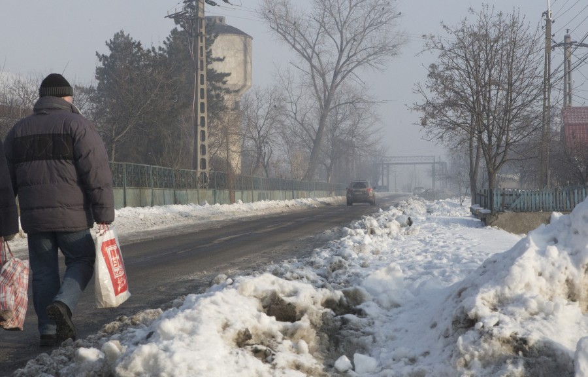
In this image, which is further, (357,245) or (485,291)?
(357,245)

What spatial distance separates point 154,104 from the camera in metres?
34.4

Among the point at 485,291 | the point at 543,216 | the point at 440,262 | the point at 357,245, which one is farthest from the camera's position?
the point at 543,216

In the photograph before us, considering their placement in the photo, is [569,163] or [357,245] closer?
[357,245]

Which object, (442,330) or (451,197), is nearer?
(442,330)

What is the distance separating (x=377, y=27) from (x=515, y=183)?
26505mm

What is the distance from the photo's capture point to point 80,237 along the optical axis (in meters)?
4.59

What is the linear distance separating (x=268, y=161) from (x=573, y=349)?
5694 cm

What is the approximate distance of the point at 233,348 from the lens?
11.9 feet

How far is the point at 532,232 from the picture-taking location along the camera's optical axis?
475 centimetres

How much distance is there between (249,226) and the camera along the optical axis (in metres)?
18.3

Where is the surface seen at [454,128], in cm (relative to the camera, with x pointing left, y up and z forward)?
(-539, 201, 2012)

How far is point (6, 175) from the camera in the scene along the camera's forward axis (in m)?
4.02

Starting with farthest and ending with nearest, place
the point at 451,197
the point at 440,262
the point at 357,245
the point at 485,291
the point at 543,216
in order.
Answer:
the point at 451,197
the point at 543,216
the point at 357,245
the point at 440,262
the point at 485,291

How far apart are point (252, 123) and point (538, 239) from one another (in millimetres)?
51171

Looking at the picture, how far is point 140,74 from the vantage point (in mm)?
35344

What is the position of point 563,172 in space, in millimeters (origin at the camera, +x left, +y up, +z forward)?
(-12862, 764, 28594)

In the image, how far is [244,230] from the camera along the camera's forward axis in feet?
53.4

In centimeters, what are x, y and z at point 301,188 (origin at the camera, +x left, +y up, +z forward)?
(-67, -3, 5334)

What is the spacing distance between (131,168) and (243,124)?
1365 inches

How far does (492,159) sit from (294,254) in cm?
1076

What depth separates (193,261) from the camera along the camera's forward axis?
9.47 meters

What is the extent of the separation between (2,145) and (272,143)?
53.3 meters
